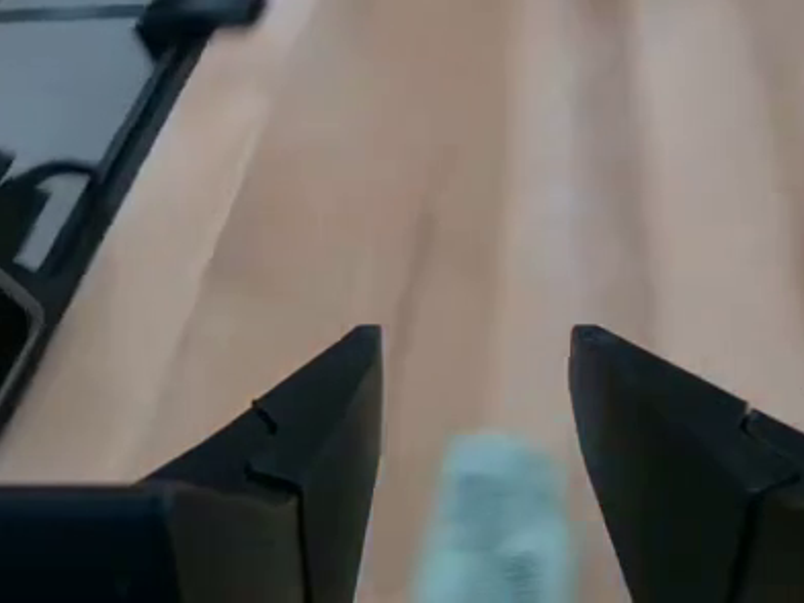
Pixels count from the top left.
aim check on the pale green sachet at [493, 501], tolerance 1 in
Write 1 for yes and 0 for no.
0
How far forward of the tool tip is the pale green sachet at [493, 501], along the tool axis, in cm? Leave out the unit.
2.8
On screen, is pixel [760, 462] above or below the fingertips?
below
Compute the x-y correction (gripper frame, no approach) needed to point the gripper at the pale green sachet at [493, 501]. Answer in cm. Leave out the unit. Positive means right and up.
[0.9, -5.7]
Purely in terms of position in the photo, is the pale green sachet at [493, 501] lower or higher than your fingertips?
lower
